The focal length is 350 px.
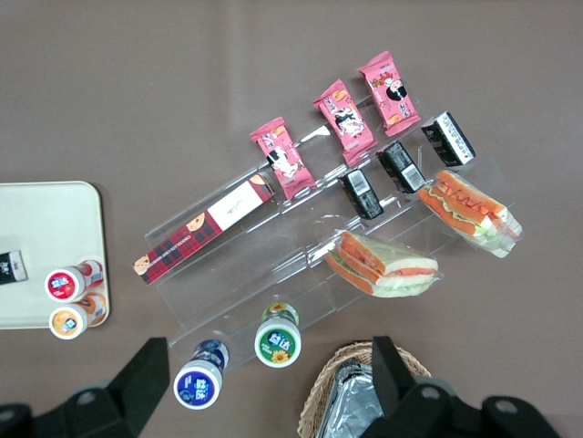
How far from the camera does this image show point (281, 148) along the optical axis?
549 millimetres

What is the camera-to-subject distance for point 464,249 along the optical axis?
63.0 cm

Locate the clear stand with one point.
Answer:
[274,265]

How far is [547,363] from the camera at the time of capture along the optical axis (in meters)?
0.650

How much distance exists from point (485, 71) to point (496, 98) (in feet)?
0.162

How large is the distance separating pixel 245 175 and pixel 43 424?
542 mm

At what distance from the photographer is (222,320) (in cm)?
64.5

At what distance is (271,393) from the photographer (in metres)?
0.660

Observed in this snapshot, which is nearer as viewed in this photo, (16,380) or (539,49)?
(539,49)

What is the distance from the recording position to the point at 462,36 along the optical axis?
0.595 meters

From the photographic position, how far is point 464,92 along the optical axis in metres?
0.604

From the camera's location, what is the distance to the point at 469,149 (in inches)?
18.64

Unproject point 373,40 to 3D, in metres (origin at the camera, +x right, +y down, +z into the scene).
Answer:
(0.133, -0.306, 0.597)

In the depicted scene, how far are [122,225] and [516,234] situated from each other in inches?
24.61

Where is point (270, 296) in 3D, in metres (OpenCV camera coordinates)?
(-0.046, 0.139, 0.640)

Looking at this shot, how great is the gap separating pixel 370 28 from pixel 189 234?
1.495 ft

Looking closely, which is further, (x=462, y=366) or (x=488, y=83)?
(x=462, y=366)
